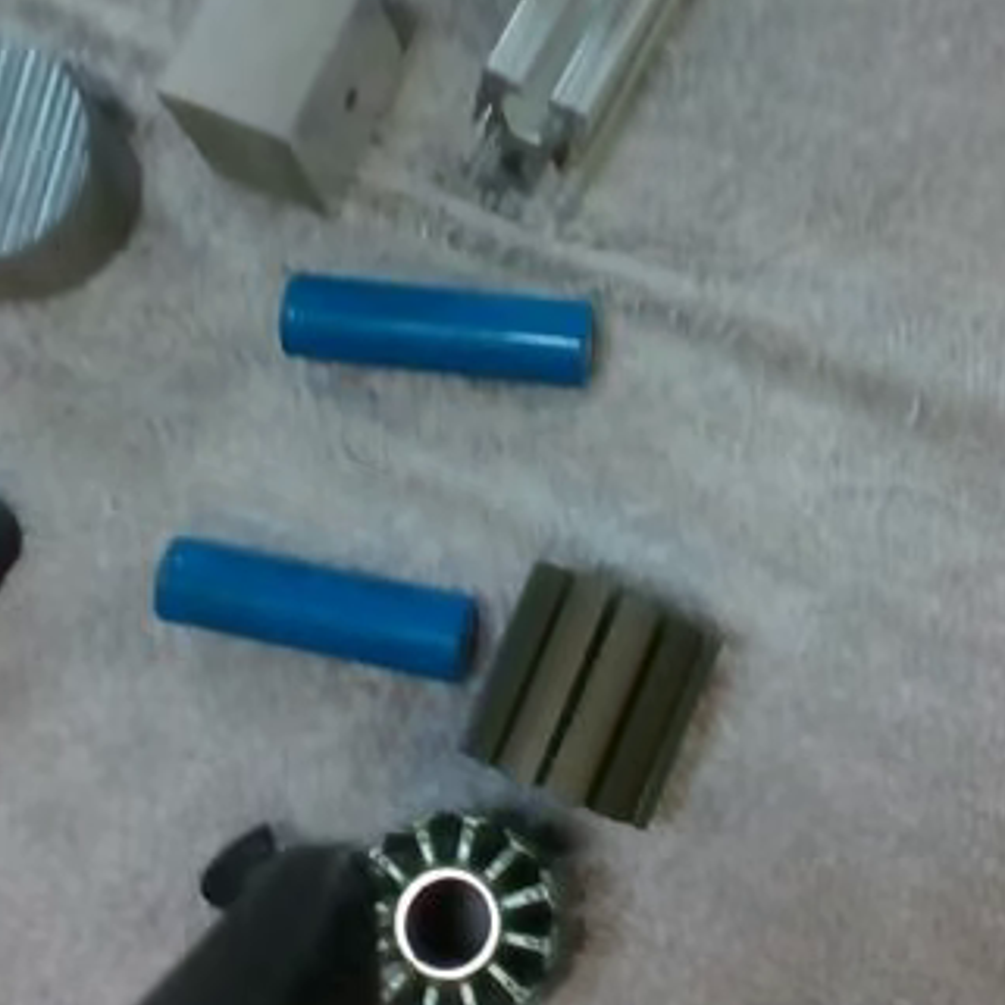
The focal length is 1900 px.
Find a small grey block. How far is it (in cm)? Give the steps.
Position in the image: (289, 57)
Edge pixels: (192, 24), (380, 118)
Apparent size = sqrt((380 - 192)**2 + (118 - 24)**2) = 210 px
True size ~ 4.5 cm
Depth = focal length * true size / apparent size = 1900 * 4.5 / 210 = 40.7 cm
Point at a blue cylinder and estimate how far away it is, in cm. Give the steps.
Position in the image: (233, 590)
Edge pixels: (159, 577), (472, 641)
Apparent size = sqrt((472 - 159)**2 + (641 - 577)**2) = 319 px
True size ~ 6.6 cm
Depth = focal length * true size / apparent size = 1900 * 6.6 / 319 = 39.3 cm
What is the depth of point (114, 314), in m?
0.415
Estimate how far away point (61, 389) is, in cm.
41.3
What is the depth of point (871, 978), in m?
0.372
